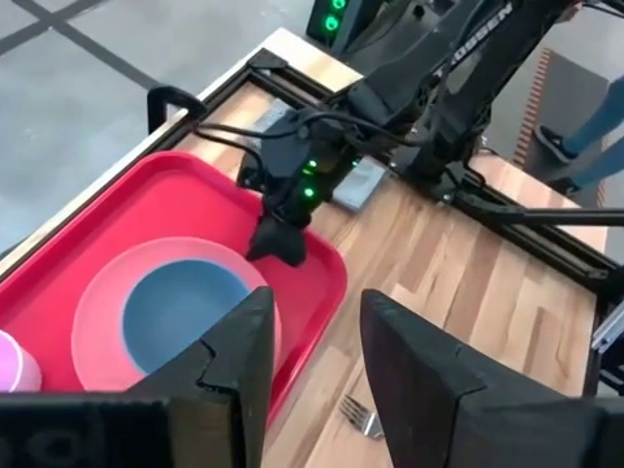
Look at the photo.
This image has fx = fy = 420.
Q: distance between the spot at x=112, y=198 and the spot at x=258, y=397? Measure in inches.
About 22.0 in.
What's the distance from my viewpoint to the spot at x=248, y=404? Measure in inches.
About 3.0 in.
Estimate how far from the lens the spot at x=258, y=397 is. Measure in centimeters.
About 8.6 cm.
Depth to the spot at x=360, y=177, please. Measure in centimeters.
About 73.1 cm.
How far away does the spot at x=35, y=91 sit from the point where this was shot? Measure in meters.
About 1.638 m.
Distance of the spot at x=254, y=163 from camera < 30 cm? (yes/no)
No.
